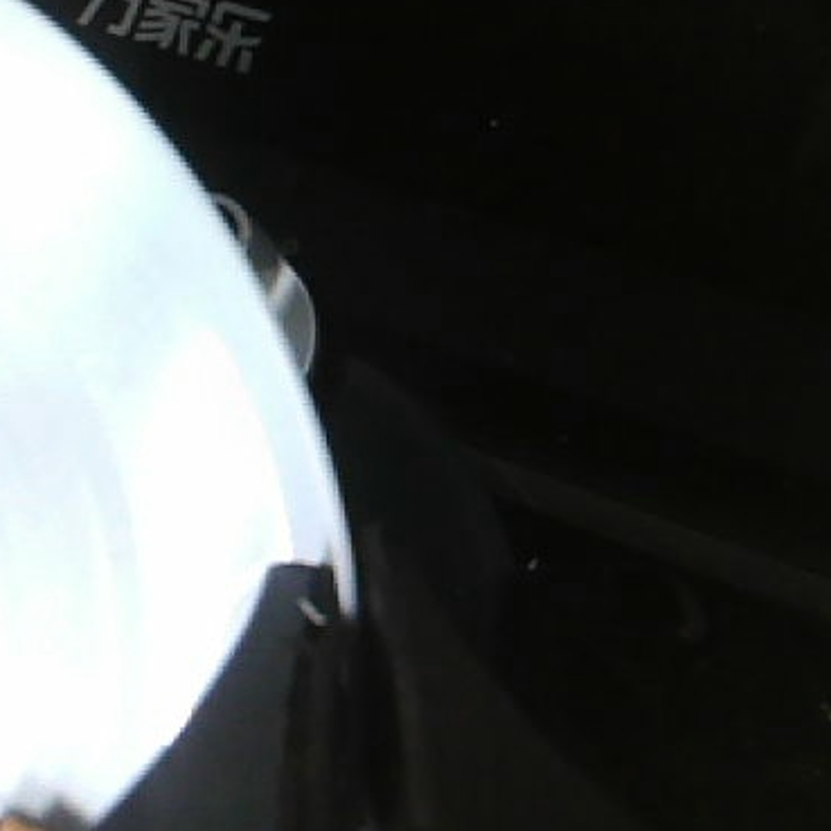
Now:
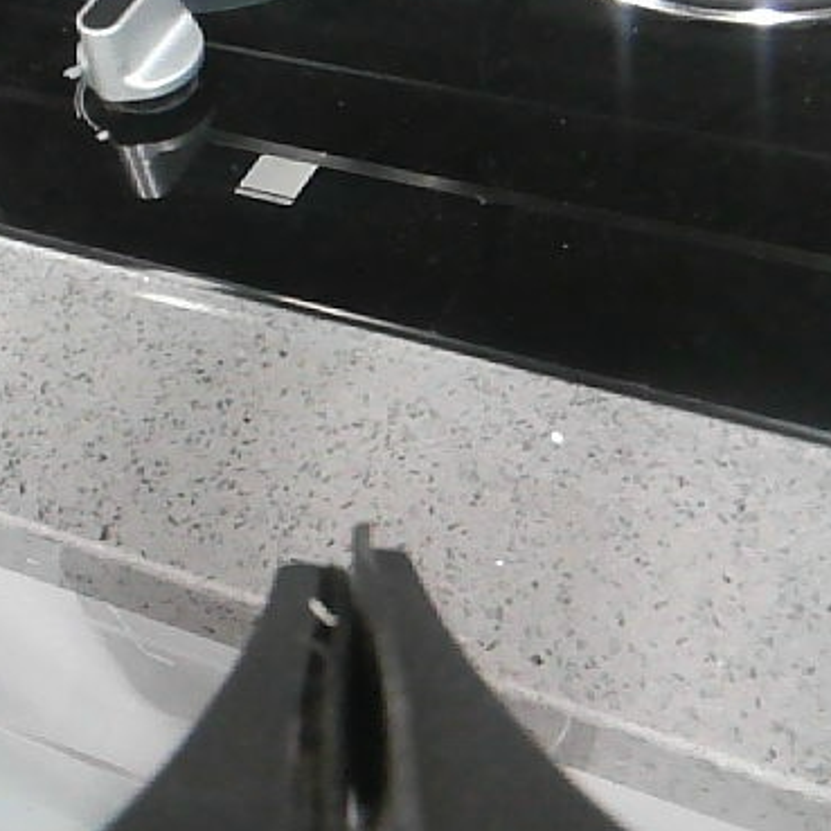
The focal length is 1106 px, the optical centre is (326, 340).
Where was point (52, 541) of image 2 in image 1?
out of view
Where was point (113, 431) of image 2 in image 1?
out of view
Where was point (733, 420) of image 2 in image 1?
out of view
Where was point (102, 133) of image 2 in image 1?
hidden
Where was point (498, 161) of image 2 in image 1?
out of view
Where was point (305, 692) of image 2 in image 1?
on the gripper
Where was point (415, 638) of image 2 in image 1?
on the gripper
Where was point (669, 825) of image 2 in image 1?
out of view
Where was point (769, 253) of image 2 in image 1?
out of view
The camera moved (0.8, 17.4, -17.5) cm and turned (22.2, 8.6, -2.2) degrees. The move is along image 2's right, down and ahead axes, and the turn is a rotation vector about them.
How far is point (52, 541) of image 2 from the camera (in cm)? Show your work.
In image 1: out of view, so can't triangulate
Depth by eye ≈ 28.6 cm
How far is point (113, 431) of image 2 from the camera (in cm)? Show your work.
In image 1: out of view, so can't triangulate
Depth by eye ≈ 30.1 cm
